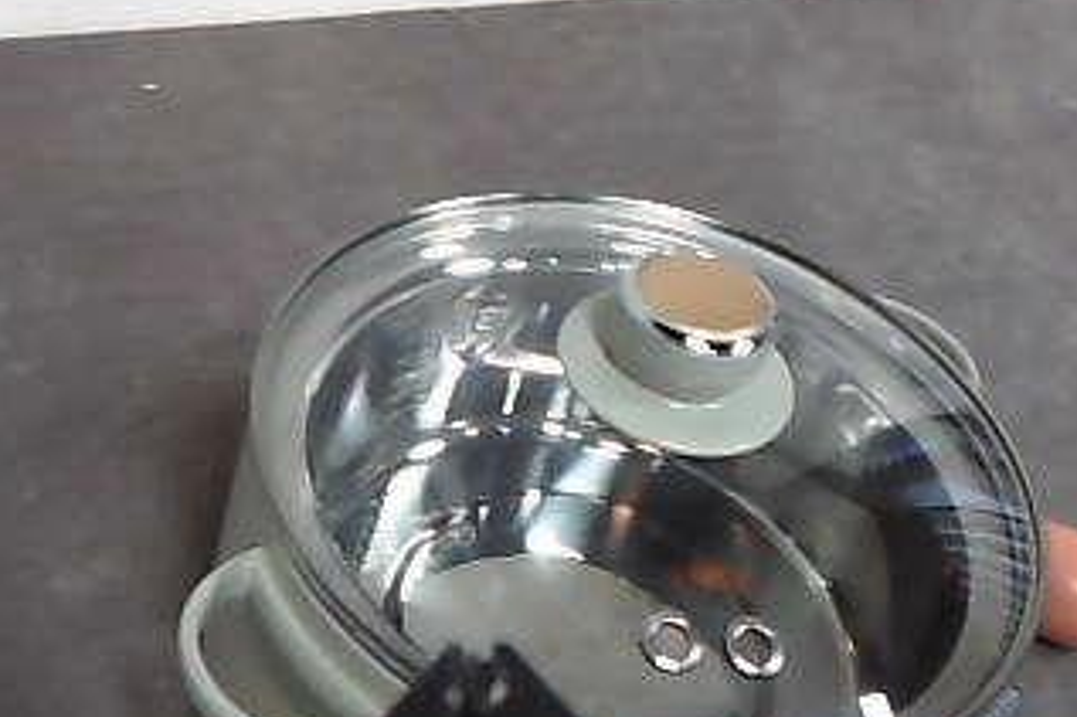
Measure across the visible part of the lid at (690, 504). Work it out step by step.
Actual size ≈ 23.7 cm
Endpoints: (274, 324), (1019, 647)
Apparent size = √((1019 − 274)² + (647 − 324)²) = 812 px
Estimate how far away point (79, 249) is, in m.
0.685
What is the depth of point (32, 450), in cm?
59.1
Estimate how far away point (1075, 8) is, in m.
1.086
